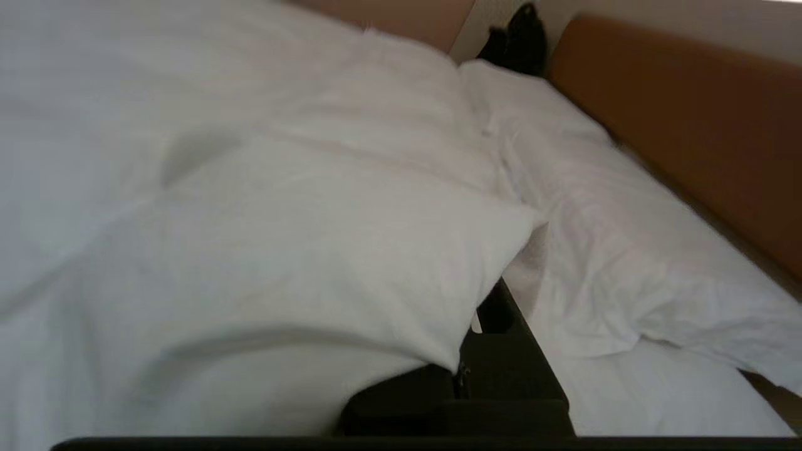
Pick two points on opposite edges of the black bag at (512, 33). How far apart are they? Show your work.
True span: about 27.7 cm
Edges: (492, 27), (548, 45)
Span in the image = sqrt((548 - 492)^2 + (45 - 27)^2) = 59 px
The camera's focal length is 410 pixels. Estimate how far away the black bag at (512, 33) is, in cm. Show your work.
Depth = focal length * true span / span in the image = 410 * 27.7 / 59 = 192.5 cm
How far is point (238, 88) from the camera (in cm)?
79.7
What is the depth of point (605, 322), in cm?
53.7
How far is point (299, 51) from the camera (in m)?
1.156
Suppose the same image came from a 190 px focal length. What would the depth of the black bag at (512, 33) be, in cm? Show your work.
Depth = focal length * true span / span in the image = 190 * 27.7 / 59 = 89.2 cm
